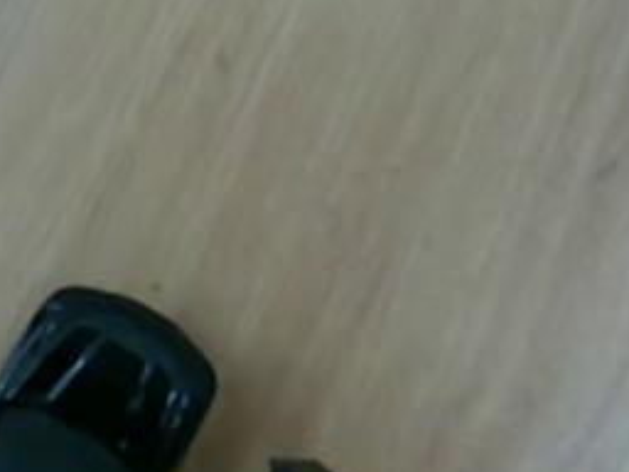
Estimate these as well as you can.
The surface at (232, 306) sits 0.141 metres from the camera.
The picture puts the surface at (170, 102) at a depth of 0.141 metres.
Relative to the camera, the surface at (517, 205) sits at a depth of 0.144 metres.
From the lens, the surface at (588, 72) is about 0.146 metres away.
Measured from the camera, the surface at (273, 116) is 0.142 metres away.
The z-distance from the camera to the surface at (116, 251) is 0.140 metres.
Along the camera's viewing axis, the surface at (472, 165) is 0.144 metres out.
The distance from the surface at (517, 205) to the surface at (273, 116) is 0.037 metres.
